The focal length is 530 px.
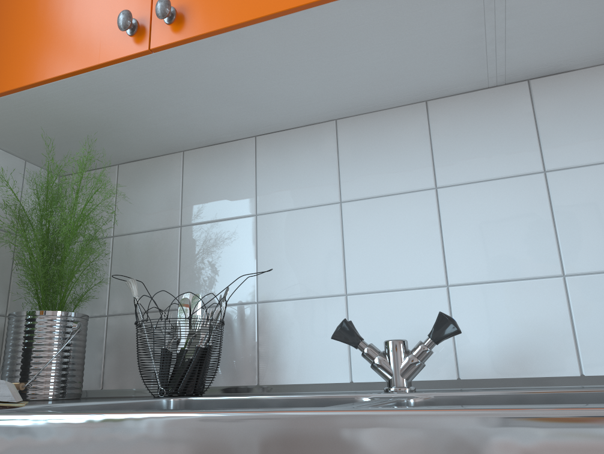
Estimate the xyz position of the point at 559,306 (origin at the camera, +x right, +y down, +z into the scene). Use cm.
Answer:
(42, 13, 89)

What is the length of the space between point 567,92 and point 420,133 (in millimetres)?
265

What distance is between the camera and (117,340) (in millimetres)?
1170

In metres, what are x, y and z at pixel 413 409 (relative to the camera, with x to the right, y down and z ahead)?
(0.06, 0.10, 0.30)

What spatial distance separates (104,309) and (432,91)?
33.5 inches

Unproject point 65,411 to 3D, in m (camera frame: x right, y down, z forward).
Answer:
(-0.17, 0.13, 0.38)

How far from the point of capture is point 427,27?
0.85 m

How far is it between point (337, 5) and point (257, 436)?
66cm

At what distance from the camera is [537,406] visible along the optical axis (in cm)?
28

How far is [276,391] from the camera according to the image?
101 cm

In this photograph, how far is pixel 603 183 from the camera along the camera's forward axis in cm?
92

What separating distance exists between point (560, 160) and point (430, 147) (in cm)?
23

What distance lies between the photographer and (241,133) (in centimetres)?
117

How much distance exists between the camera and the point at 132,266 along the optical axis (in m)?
1.21

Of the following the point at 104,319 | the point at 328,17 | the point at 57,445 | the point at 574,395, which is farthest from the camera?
the point at 104,319

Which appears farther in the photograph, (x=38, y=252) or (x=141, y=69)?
(x=38, y=252)

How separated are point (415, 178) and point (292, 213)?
0.26 m

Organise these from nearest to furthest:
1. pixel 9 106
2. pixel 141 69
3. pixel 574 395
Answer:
pixel 574 395 → pixel 141 69 → pixel 9 106

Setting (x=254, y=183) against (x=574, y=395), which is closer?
(x=574, y=395)

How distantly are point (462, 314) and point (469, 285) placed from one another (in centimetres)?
5

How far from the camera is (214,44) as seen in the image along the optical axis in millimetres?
861

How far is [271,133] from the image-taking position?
1.17 m

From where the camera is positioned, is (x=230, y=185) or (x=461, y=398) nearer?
(x=461, y=398)
